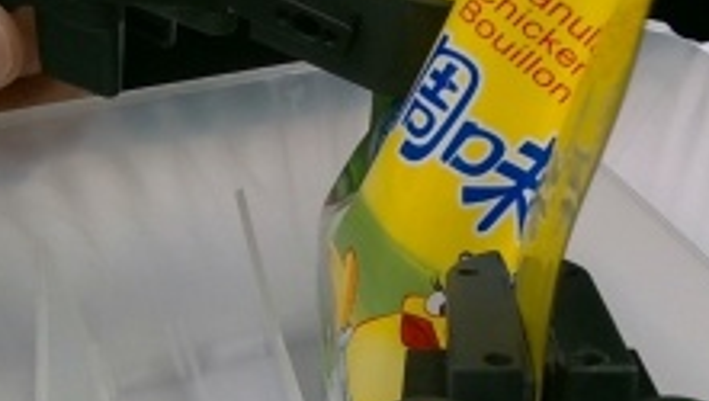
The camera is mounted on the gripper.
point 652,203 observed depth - 227 mm.
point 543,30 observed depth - 88 mm.
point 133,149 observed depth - 198 mm.
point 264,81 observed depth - 201 mm.
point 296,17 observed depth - 140 mm.
